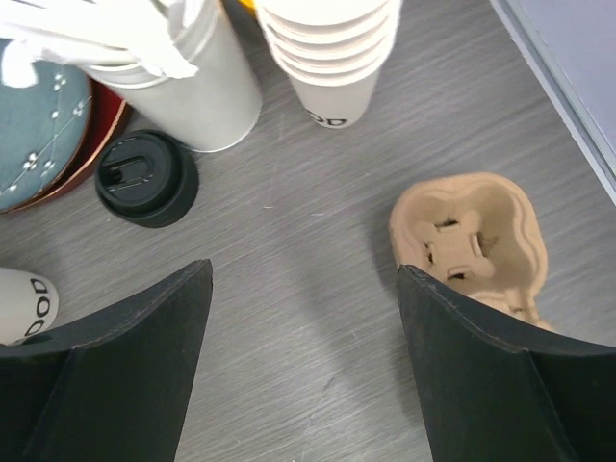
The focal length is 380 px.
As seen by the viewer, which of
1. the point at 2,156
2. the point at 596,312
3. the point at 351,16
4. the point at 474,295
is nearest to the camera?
the point at 351,16

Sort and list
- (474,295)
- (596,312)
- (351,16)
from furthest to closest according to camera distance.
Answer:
1. (596,312)
2. (474,295)
3. (351,16)

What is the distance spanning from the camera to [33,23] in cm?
20.1

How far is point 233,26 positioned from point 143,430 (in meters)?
0.40

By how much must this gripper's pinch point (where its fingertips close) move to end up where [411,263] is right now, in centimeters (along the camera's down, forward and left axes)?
(0.6, 12.8, -7.8)

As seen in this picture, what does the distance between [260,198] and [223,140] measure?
0.07 metres

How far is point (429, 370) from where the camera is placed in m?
0.11

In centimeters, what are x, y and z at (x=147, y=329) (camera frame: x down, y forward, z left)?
(2.4, 9.3, 4.0)

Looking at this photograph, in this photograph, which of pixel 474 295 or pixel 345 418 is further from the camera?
pixel 345 418

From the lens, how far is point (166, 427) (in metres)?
0.10

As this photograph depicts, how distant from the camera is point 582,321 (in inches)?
12.50

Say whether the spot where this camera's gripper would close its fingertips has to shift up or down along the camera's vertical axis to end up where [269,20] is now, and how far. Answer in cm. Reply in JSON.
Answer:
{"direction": "up", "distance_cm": 13.6}

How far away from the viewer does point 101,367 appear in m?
0.07

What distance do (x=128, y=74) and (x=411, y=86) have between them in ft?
0.82

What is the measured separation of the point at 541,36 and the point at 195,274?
1.342 feet

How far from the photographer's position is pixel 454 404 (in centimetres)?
9.3

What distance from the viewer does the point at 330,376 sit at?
1.097ft

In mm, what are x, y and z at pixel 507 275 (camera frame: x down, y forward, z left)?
(35, 290, -153)

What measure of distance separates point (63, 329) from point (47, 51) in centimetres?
18.4

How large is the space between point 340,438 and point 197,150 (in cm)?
29.8

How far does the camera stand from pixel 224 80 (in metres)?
0.29

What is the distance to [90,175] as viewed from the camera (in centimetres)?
38.5

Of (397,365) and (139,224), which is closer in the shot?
(397,365)

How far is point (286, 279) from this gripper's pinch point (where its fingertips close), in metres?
0.20

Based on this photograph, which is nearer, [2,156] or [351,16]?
[351,16]

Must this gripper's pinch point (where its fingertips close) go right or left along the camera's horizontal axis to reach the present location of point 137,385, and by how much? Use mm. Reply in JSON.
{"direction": "left", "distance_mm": 37}

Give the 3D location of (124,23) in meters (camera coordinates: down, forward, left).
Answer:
(-0.105, 0.189, 0.094)
